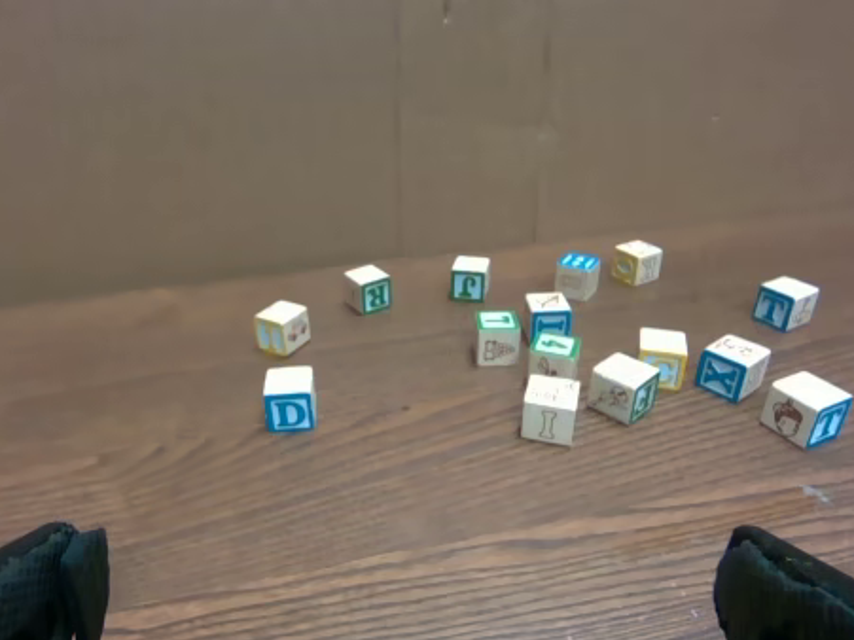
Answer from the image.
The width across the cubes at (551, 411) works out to 3.0 centimetres.
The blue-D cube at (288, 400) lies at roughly 38.7 centimetres from the camera.
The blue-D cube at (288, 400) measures 3.2 centimetres across.
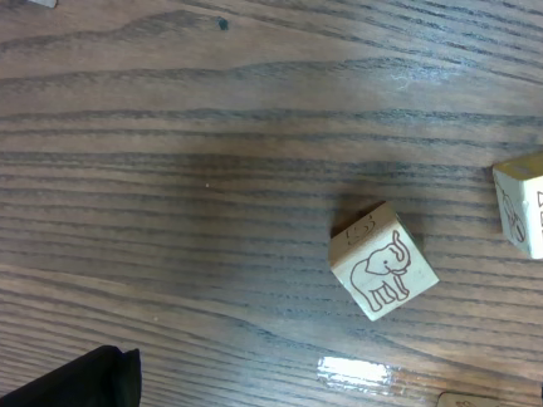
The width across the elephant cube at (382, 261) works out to 3.0 centimetres.
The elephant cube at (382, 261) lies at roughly 14.8 centimetres from the camera.
